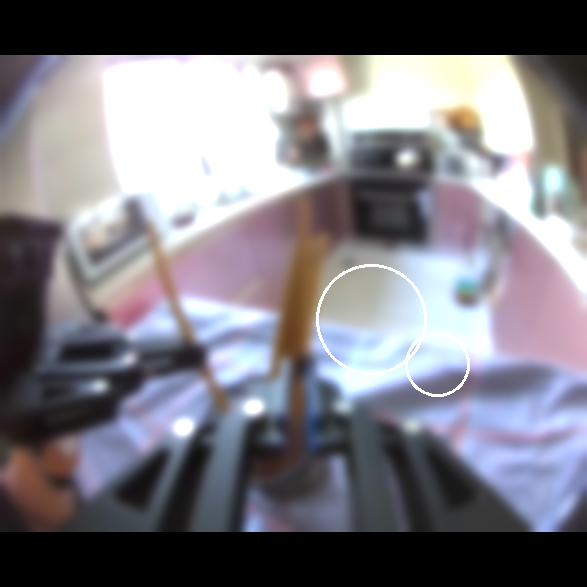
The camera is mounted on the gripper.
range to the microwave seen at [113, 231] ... 62cm
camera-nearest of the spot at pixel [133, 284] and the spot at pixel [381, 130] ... the spot at pixel [133, 284]
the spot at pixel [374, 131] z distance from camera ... 174cm
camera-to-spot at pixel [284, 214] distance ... 125cm
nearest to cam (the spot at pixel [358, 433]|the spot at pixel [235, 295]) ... the spot at pixel [358, 433]
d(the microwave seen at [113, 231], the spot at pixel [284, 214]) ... 94cm
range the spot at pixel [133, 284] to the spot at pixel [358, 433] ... 76cm
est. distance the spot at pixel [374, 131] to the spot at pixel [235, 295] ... 228cm
